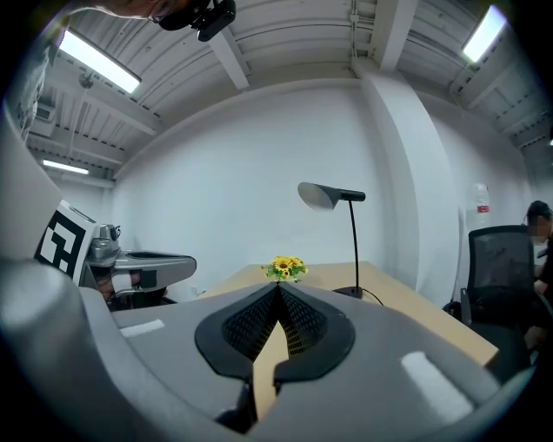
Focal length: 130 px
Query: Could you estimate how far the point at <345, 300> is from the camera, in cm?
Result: About 7.1 cm
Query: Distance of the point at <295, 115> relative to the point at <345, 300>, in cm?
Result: About 153.2 cm
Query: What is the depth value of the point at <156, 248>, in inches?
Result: About 58.4 in
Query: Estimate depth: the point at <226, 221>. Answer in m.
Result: About 1.213 m
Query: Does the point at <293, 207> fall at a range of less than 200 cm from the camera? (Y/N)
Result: Y
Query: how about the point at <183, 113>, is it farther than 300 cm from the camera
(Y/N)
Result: N
